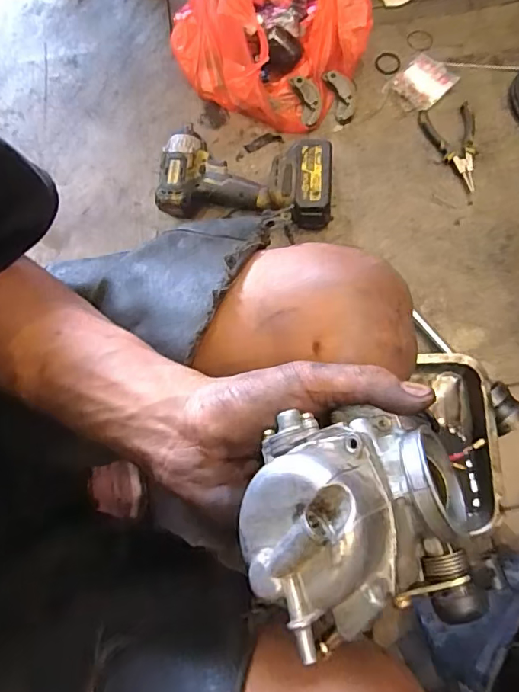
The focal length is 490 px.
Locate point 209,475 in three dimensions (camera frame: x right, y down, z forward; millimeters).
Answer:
(-23, 59, 254)

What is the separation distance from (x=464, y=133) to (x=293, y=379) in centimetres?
67.8

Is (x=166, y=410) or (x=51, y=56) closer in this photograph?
(x=166, y=410)

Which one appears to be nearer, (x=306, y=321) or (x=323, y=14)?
(x=306, y=321)

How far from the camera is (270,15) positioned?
2.403 feet

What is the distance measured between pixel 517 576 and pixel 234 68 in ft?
2.378

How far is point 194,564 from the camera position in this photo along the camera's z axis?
0.376m

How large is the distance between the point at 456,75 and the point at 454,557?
31.25 inches

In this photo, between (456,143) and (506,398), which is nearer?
(506,398)

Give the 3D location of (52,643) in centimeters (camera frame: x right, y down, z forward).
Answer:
(-11.9, 16.8, 33.6)

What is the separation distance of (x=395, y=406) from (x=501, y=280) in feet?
1.829

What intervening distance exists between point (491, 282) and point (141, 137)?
1.950ft

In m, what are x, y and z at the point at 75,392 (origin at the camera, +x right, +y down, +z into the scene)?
(-0.101, 0.022, 0.289)

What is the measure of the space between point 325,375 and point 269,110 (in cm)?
63.0

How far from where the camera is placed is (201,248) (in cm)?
36.1

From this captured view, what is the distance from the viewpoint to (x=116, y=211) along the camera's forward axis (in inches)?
30.50

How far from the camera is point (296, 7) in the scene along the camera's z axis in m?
0.722

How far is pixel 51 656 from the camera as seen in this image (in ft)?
1.086

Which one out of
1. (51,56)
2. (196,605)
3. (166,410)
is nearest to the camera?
(166,410)

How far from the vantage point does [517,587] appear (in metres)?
0.557

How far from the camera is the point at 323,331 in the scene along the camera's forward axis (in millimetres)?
296

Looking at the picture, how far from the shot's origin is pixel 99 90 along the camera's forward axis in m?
0.787

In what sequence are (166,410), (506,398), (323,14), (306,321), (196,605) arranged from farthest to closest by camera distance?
1. (323,14)
2. (506,398)
3. (196,605)
4. (306,321)
5. (166,410)
